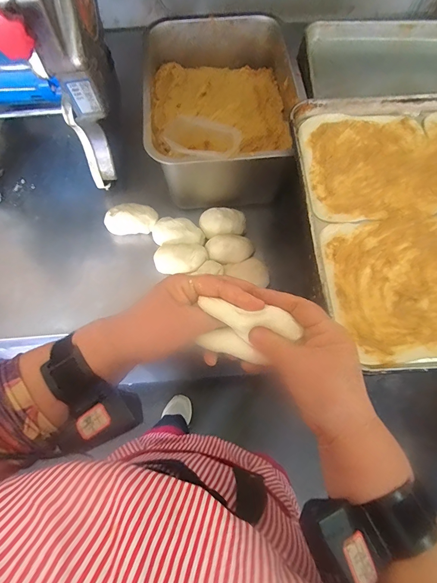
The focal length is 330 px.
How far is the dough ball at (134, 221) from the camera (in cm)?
61.3
